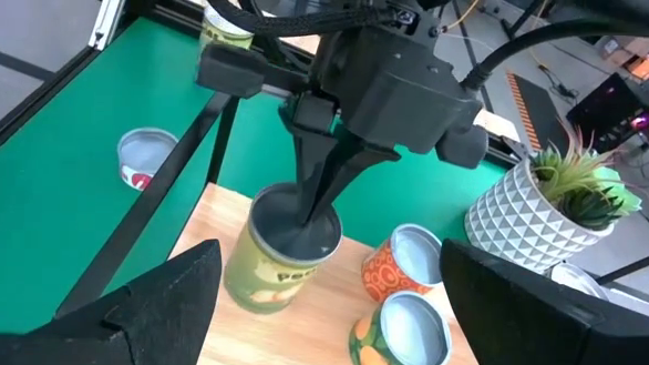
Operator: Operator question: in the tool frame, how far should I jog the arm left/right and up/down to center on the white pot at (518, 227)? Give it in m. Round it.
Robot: Move 0.26 meters right and 0.14 meters down.
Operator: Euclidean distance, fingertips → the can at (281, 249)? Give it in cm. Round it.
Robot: roughly 13 centimeters
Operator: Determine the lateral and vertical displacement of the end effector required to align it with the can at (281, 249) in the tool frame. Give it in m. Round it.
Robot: Move the gripper 0.03 meters left and 0.06 meters down.
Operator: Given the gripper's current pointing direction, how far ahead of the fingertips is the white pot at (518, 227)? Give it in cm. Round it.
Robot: The white pot at (518, 227) is 31 centimeters ahead.
